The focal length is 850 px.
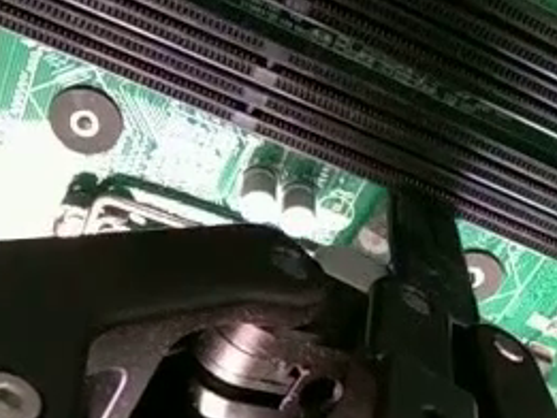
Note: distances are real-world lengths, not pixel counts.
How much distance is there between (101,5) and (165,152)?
0.092 ft

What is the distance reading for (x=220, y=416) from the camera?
0.111 m

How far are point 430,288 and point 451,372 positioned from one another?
2.6 centimetres

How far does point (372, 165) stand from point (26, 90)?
2.27 inches

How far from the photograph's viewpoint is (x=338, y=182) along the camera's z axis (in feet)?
0.493

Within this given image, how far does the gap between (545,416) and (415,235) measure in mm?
41

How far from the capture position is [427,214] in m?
0.145

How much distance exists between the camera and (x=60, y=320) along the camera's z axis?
0.085 m

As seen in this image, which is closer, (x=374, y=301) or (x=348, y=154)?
(x=374, y=301)

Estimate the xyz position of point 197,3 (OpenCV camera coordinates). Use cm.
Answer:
(-1.2, -3.0, 13.0)

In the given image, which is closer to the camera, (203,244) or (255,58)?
(203,244)

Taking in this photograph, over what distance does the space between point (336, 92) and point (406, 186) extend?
0.81 inches

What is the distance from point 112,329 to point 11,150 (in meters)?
0.070

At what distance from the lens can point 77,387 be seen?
0.078 m

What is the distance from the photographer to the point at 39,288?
0.089 meters

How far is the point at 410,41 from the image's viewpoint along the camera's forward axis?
132mm

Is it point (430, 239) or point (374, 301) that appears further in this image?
point (430, 239)

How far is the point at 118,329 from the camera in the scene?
90mm

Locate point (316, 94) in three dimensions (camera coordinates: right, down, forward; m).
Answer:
(0.006, -0.018, 0.136)

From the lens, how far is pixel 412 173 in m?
0.143

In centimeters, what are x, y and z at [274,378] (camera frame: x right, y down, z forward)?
(-0.1, 2.3, 11.4)
